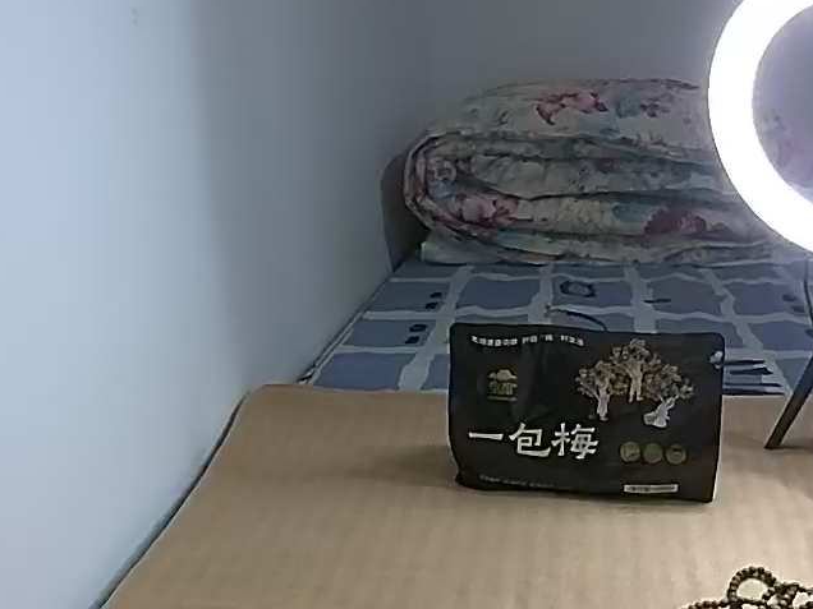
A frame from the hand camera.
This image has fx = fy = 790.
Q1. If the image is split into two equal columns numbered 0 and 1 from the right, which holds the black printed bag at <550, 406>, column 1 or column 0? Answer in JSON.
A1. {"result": "column 0"}

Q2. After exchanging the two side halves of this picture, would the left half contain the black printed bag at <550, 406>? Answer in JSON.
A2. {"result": "yes"}

